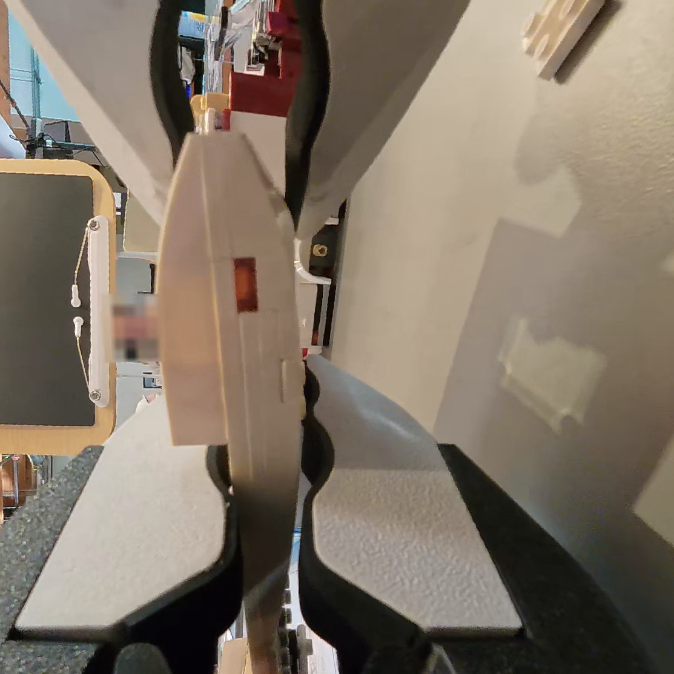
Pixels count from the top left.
- I want to know how far the point at (339, 433) is from the point at (630, 664). (Unit: centimeters)
- I'd say 5.4 centimetres.
- How far apart, point to point, are the point at (453, 6) and the point at (229, 212) (centimeters)?
- About 4.5 centimetres.
- Length of the straight line joining the point at (347, 544) and the point at (40, 510) (centimeters)?
- I'd say 5.0 centimetres.
- Give the depth of the point at (190, 89) relative to the camera. (Unit: centimeters)
- 246.4 centimetres from the camera.
- Going by depth from the camera, is the point at (347, 544) the nearer one relative to the point at (339, 433)? True or false?
- true
- Distance from camera to the point at (40, 510): does it exceed 20 centimetres? True or false?
- false
- Please tell me the depth of the point at (630, 664) as seen from the camera. (Unit: centimeters)
- It's about 6.0 centimetres away.
